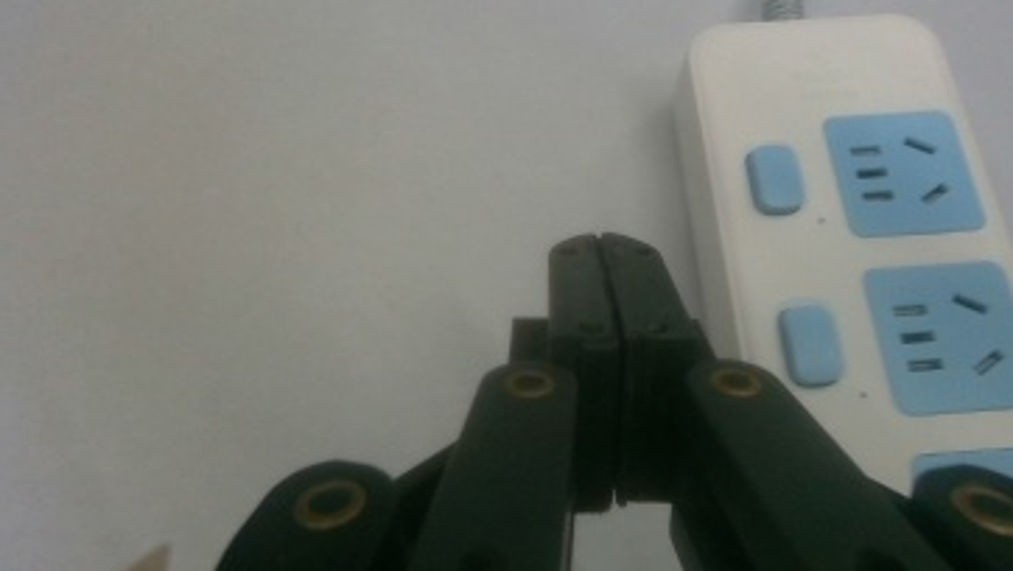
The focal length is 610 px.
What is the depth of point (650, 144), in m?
0.187
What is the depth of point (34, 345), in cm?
16.8
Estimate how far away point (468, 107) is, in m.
0.192
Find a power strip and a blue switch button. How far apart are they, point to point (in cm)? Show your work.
Power strip: pixel (866, 292), depth: about 14.1 cm
Blue switch button: pixel (773, 169), depth: about 15.0 cm
Difference in the image plane: about 3.5 cm
Depth difference = 15.0 - 14.1 = 0.9 cm
Straight-line distance = sqrt(difference in the image plane^2 + depth difference^2) = sqrt(3.5^2 + 0.9^2) = 3.6 cm
